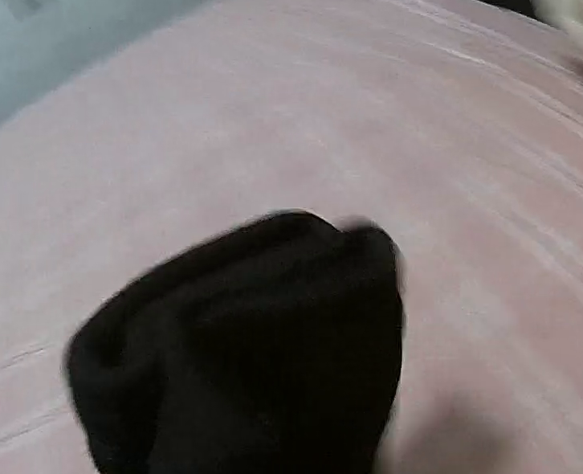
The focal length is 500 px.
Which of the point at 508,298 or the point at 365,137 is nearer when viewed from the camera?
the point at 508,298

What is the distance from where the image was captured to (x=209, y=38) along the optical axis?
0.977m

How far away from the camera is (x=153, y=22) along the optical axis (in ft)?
6.405

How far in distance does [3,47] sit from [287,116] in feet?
5.757

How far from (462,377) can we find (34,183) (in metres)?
0.684

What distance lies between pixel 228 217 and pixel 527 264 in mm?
253

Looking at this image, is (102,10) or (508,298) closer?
(508,298)

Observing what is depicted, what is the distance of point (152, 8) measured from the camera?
75.80 inches

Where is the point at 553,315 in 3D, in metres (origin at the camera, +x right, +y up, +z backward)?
(0.166, -0.036, -0.278)

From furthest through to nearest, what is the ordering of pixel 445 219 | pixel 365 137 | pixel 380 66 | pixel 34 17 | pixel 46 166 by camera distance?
1. pixel 34 17
2. pixel 46 166
3. pixel 380 66
4. pixel 365 137
5. pixel 445 219

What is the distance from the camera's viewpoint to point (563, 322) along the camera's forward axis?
272mm

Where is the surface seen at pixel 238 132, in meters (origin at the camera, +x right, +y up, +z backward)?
(-0.055, 0.122, -0.568)

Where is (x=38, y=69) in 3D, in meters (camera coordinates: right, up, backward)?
(-0.986, 0.764, -1.828)

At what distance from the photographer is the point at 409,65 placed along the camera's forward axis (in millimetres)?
573

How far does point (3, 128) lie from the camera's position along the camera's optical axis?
115.3 centimetres

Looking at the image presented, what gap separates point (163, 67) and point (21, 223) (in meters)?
0.464

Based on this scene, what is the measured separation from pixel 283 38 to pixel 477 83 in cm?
40.5

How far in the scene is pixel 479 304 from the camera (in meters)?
0.299

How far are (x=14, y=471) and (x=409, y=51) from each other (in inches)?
24.93

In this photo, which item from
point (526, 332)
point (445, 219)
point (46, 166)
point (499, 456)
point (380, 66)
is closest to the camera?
point (499, 456)

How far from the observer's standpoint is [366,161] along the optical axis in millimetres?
441

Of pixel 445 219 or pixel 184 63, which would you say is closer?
pixel 445 219

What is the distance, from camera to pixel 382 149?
449 mm
